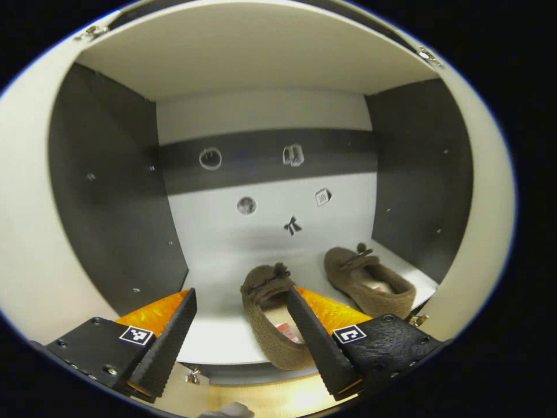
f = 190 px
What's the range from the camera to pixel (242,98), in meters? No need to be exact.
Around 0.31 meters.
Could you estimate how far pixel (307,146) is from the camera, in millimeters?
Around 375 millimeters.
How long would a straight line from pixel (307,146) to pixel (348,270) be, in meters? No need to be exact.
Around 0.29 meters.
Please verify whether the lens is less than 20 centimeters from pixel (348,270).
No.
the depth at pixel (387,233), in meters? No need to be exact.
Around 0.42 meters.
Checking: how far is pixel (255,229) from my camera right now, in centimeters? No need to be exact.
Around 39 centimeters.
